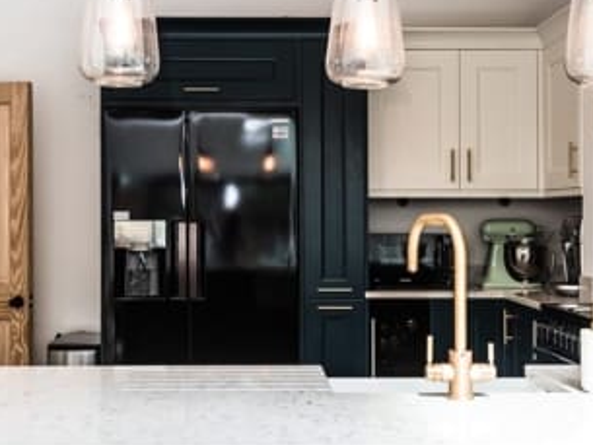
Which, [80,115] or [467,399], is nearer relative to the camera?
[467,399]

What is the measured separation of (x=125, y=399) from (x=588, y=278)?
2894 mm

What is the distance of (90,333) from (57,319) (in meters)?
0.26

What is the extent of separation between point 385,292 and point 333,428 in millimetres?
3467

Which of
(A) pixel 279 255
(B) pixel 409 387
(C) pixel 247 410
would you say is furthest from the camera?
(A) pixel 279 255

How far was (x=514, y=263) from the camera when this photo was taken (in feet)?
18.5

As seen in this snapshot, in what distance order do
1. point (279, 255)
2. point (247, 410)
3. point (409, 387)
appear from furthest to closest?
point (279, 255) → point (409, 387) → point (247, 410)

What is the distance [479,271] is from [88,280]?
2.04 m

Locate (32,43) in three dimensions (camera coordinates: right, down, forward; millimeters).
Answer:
(-1364, -930, 5873)

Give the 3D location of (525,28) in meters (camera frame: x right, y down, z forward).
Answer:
(1.17, -0.99, 5.55)

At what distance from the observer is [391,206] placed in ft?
19.4

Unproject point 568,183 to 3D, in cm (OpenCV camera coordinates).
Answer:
(129, -18, 520)

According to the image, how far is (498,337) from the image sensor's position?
533cm

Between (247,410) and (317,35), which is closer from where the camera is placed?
(247,410)

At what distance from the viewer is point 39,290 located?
5.93 meters

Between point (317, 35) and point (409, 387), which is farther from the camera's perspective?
point (317, 35)

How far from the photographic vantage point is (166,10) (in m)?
5.85

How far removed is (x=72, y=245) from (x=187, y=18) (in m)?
1.45

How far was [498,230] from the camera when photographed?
18.6 feet

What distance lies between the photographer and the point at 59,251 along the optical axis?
592 cm

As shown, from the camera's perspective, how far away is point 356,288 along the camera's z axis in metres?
5.20

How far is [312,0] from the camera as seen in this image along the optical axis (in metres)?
5.80

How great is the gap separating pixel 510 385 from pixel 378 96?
122 inches
